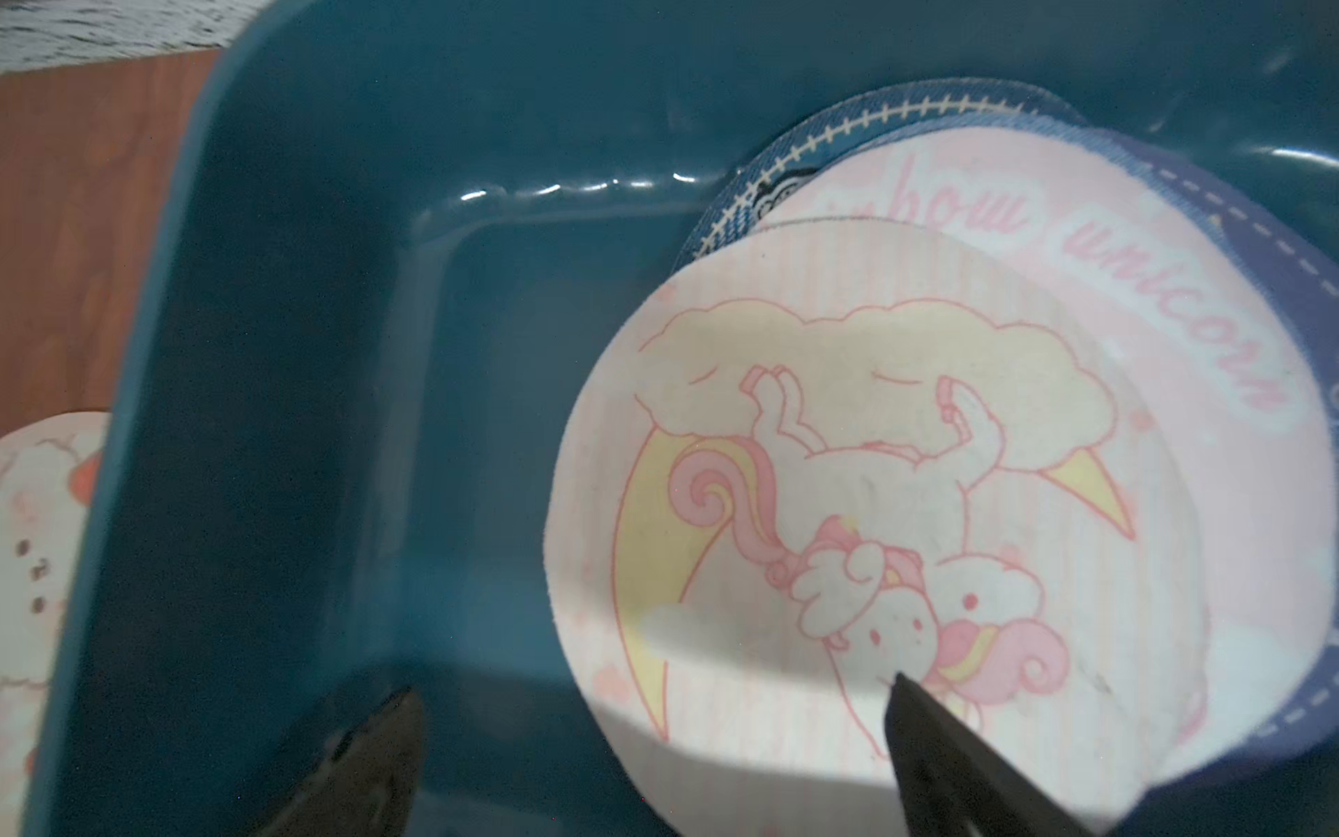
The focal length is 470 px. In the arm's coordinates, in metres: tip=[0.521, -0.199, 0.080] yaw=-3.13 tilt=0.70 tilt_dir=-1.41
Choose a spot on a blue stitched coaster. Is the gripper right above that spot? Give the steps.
Blue stitched coaster: at (869, 116)
Where the gripper would land: (676, 655)
Gap right in the image ≈ 0.063 m
Gap up in the image ≈ 0.150 m
Image right, in the arm's axes = (cos(yaw), sin(yaw)) = (cos(-3.13), sin(-3.13)) = (-1.000, -0.012)
Image up, in the arm's axes = (-sin(yaw), cos(yaw)) = (0.012, -1.000)
Move = gap right * image right + gap up * image up = 0.063 * (-1.000, -0.012) + 0.150 * (0.012, -1.000) = (-0.061, -0.151) m
Target = tip + move = (0.521, -0.199) + (-0.061, -0.151) = (0.460, -0.350) m
Length of the move = sqrt((-0.061)^2 + (-0.151)^2) = 0.163 m
Lined up (within 0.02 m)? 0.163 >= 0.02, so no
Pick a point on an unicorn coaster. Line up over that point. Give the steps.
Unicorn coaster: at (869, 508)
Where the gripper would land: (676, 655)
Gap right in the image ≈ 0.053 m
Gap up in the image ≈ 0.036 m
Image right, in the arm's axes = (cos(yaw), sin(yaw)) = (cos(-3.13), sin(-3.13)) = (-1.000, -0.012)
Image up, in the arm's axes = (-sin(yaw), cos(yaw)) = (0.012, -1.000)
Move = gap right * image right + gap up * image up = 0.053 * (-1.000, -0.012) + 0.036 * (0.012, -1.000) = (-0.053, -0.037) m
Target = tip + move = (0.521, -0.199) + (-0.053, -0.037) = (0.468, -0.236) m
Length of the move = sqrt((-0.053)^2 + (-0.037)^2) = 0.065 m
Lined up before moving (within 0.02 m)? 0.065 >= 0.02, so no
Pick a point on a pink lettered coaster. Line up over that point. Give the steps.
Pink lettered coaster: at (1194, 326)
Where the gripper would land: (676, 655)
Gap right in the image ≈ 0.140 m
Gap up in the image ≈ 0.080 m
Image right, in the arm's axes = (cos(yaw), sin(yaw)) = (cos(-3.13), sin(-3.13)) = (-1.000, -0.012)
Image up, in the arm's axes = (-sin(yaw), cos(yaw)) = (0.012, -1.000)
Move = gap right * image right + gap up * image up = 0.140 * (-1.000, -0.012) + 0.080 * (0.012, -1.000) = (-0.139, -0.082) m
Target = tip + move = (0.521, -0.199) + (-0.139, -0.082) = (0.382, -0.281) m
Length of the move = sqrt((-0.139)^2 + (-0.082)^2) = 0.161 m
Lined up before moving (within 0.02 m)? 0.161 >= 0.02, so no
